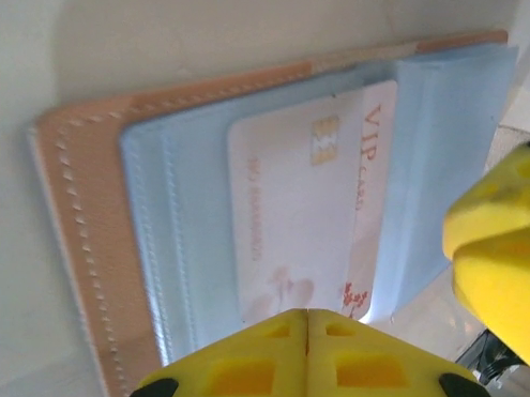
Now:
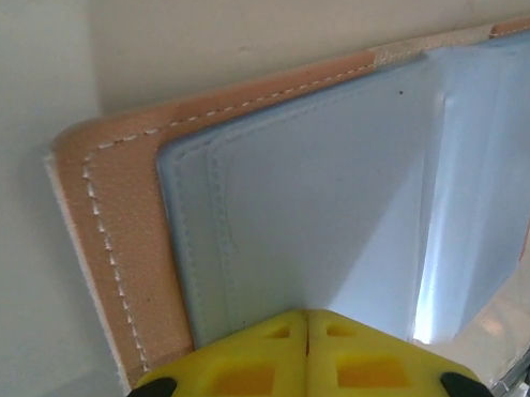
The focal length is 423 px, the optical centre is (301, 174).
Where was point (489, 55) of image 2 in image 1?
[411, 70]
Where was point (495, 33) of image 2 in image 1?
[420, 50]
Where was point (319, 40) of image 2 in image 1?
[251, 59]
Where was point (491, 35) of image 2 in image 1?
[417, 51]
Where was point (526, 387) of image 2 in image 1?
[478, 374]
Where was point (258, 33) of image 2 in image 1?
[195, 55]
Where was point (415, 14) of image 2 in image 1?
[340, 36]
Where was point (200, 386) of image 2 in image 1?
on the gripper
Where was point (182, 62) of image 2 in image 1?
[129, 79]
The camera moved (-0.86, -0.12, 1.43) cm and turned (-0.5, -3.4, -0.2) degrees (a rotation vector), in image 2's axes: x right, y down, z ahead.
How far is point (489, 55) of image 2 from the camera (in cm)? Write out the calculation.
In image 1: (411, 70)
Lens distortion: small
With the camera's turn undone = (411, 70) rotated by (0.5, 3.4, 0.2) degrees = (439, 65)
Parallax in x = 439 - 489 = -50 px
Pixels from centre = 439 - 301 = 138 px
Depth = (focal length * move right - pixels from centre * move ahead) / parallax = (423 * (-0.86) - 138 * 1.43) / (-50) = (-363.78 - 197.34) / (-50) = -561.12 / (-50) = 11.2 cm
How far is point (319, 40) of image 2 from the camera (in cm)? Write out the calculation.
In image 1: (251, 59)
Lens distortion: small
With the camera's turn undone = (251, 59) rotated by (0.5, 3.4, 0.2) degrees = (277, 56)
Parallax in x = 277 - 319 = -42 px
Pixels from centre = 277 - 301 = -24 px
Depth = (focal length * move right - pixels from centre * move ahead) / parallax = (423 * (-0.86) - (-24) * 1.43) / (-42) = (-363.78 - (-34.32)) / (-42) = -329.46 / (-42) = 7.8 cm
